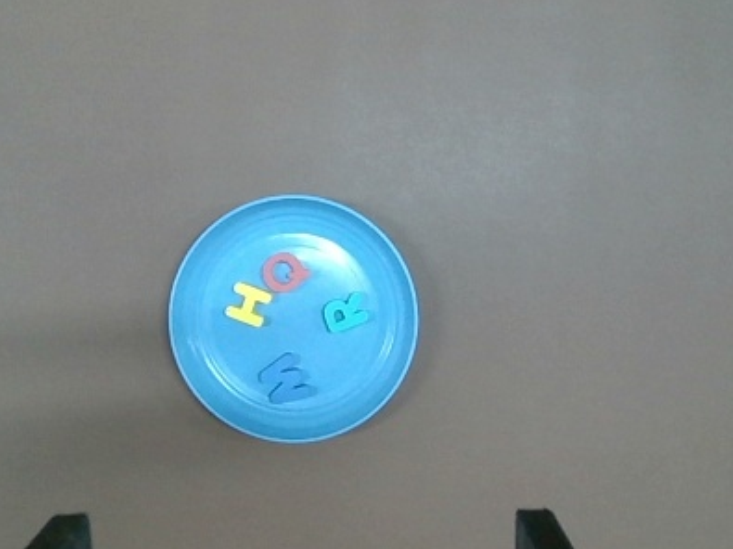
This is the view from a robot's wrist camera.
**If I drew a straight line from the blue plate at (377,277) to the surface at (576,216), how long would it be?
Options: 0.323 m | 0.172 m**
0.172 m

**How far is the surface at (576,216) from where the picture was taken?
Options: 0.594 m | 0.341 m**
0.594 m

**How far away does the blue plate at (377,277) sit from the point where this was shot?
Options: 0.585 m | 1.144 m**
0.585 m

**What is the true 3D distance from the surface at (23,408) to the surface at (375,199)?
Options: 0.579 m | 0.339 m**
0.339 m

